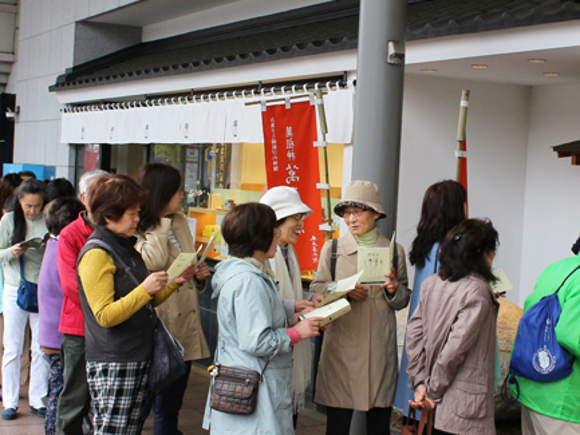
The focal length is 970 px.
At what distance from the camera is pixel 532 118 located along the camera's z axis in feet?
30.3

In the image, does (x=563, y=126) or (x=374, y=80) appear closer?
(x=374, y=80)

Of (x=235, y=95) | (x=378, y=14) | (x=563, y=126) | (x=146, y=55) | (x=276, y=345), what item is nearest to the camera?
(x=276, y=345)

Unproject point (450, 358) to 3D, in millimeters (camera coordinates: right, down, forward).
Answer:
(824, 717, 4948)

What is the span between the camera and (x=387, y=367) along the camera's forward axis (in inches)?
228

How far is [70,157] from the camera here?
648 inches

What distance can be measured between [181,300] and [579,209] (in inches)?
157

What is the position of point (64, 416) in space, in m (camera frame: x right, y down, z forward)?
(-1.41, 1.25, 6.30)

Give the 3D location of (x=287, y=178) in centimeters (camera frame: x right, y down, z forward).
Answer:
(-2, -37, 926)

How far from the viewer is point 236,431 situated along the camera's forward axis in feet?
16.3

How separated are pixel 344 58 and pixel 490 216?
2.03 metres

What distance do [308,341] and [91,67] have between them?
36.6 feet

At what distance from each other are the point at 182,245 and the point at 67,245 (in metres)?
1.10

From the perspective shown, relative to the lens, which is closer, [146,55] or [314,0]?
[314,0]

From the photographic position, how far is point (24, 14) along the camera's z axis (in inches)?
734

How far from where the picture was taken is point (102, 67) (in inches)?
621

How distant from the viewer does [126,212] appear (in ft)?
17.2

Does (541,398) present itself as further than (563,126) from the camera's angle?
No

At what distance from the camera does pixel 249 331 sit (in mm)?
4908

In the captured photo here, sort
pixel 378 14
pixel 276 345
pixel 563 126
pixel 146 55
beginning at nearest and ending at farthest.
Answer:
pixel 276 345, pixel 378 14, pixel 563 126, pixel 146 55

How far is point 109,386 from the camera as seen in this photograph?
17.2 ft

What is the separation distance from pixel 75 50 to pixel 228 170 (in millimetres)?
5067

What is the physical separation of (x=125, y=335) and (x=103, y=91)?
32.8 feet
